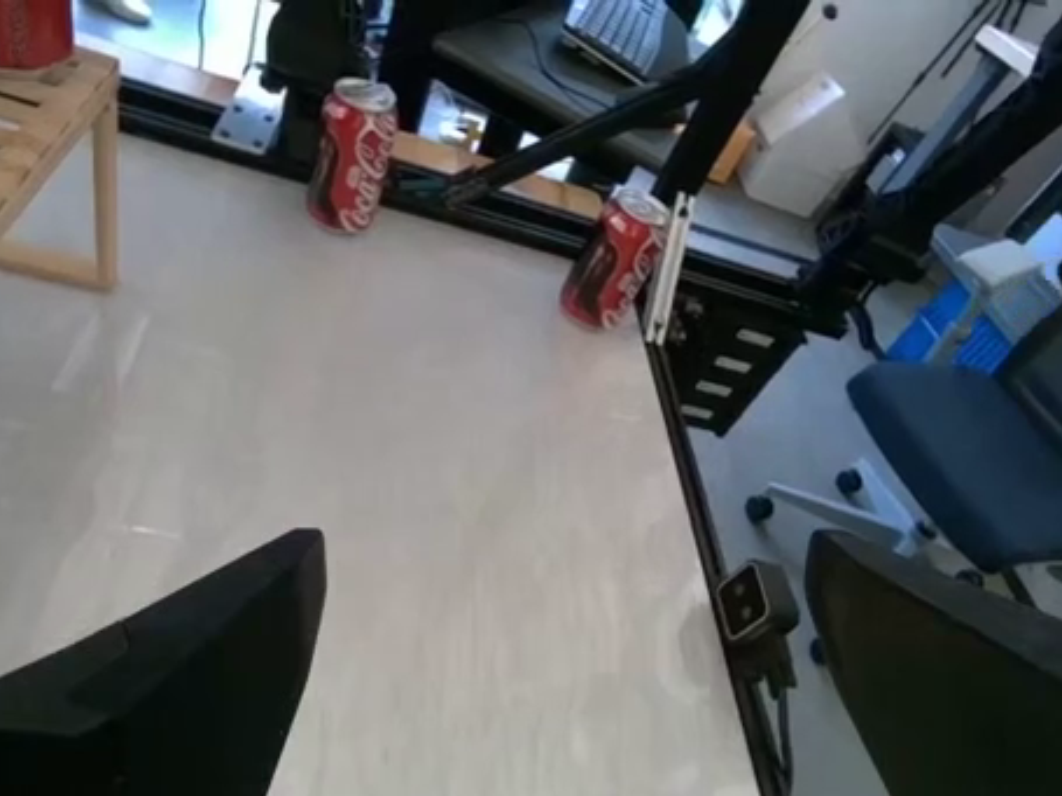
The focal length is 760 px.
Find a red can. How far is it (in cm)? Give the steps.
Location: (358, 136)
Endpoints: (339, 232), (366, 80)
Apparent span = √((366 - 339)² + (232 - 80)²) = 154 px
True span ≈ 13.0 cm
Depth = focal length × true span / apparent span = 760 × 13.0 / 154 = 64.2 cm
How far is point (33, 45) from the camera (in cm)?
38.4
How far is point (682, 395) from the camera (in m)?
0.942
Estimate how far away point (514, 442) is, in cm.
59.1
